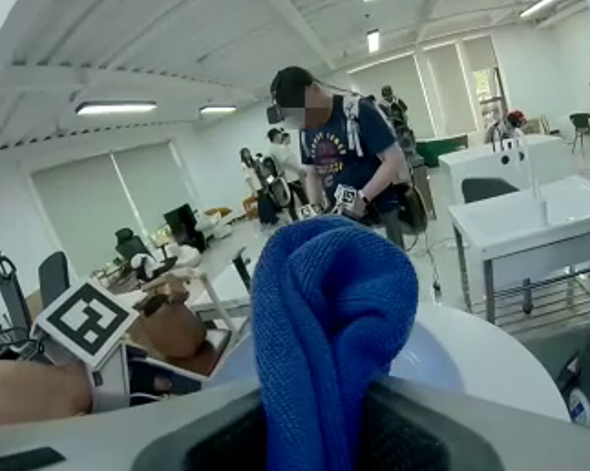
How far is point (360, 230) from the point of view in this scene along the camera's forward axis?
3.89 inches

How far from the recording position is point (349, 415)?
82 mm

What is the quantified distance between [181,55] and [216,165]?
2408 mm

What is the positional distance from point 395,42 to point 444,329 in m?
5.620

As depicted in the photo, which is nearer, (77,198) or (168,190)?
(77,198)

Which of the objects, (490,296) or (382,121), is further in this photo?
(382,121)

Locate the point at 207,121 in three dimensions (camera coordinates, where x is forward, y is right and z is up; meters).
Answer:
(5.028, -1.709, 2.182)

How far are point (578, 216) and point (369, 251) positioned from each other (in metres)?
1.099

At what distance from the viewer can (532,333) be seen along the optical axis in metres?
0.971

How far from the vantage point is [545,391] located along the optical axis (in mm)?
210

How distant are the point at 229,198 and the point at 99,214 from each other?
2364 mm

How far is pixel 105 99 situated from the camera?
3161 millimetres

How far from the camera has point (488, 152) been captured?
265.5cm

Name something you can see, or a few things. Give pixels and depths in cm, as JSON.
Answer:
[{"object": "cloth", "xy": [320, 356], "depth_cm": 8.3}, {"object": "plate", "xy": [426, 360], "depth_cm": 31.4}]

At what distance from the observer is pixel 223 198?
5.414 meters

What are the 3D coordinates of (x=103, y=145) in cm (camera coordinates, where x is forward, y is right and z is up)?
(429.7, -340.3, 157.2)

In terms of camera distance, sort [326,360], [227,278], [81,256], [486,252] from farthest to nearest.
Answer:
[81,256], [227,278], [486,252], [326,360]

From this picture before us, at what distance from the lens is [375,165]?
1241 mm
